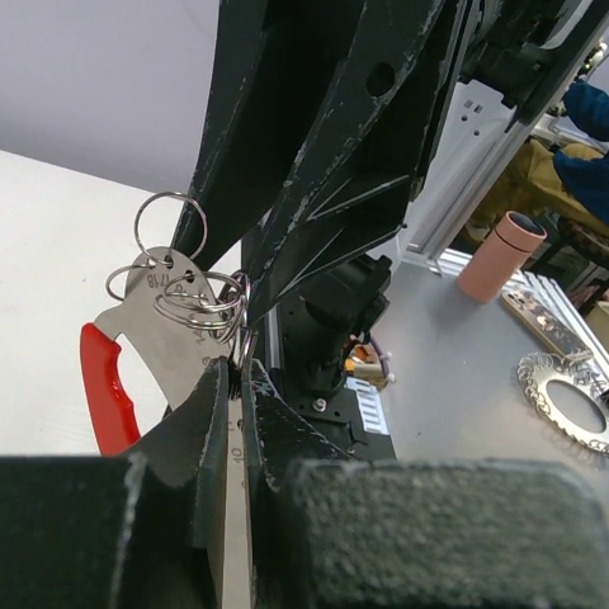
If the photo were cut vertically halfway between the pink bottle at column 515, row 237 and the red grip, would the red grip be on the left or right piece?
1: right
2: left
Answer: 2
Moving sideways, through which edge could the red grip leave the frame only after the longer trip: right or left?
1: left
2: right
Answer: 2
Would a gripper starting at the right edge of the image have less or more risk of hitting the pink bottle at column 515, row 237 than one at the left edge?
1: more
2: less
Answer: 1
